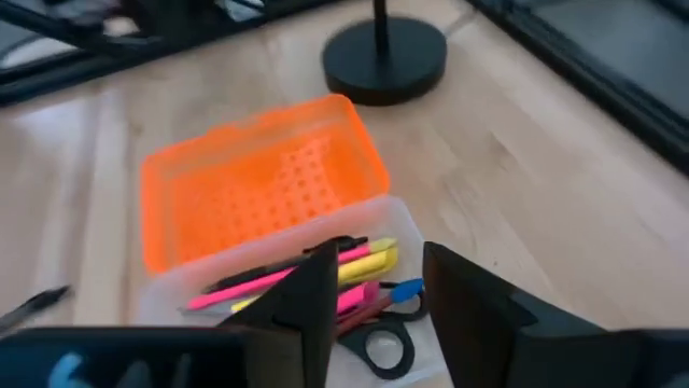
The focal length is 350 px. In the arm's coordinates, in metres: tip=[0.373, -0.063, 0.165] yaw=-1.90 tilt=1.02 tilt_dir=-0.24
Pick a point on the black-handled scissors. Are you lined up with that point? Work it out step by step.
Black-handled scissors: pixel (384, 344)
Going straight down, the gripper lands at: (398, 364)
Error right in the picture: about -0.008 m
Error up in the picture: about 0.014 m
Picture right, in the arm's axes = (cos(yaw), sin(yaw)) = (cos(-1.90), sin(-1.90)) = (-0.323, -0.946)
Picture up, in the arm's axes = (-sin(yaw), cos(yaw)) = (0.946, -0.323)
Move = error right * picture right + error up * picture up = -0.008 * (-0.323, -0.946) + 0.014 * (0.946, -0.323) = (0.016, 0.003) m
Target = tip + move = (0.373, -0.063) + (0.016, 0.003) = (0.389, -0.060) m
Distance to move = sqrt(0.016^2 + 0.003^2) = 0.016 m
Lined up (within 0.02 m)? 0.016 < 0.02, so yes
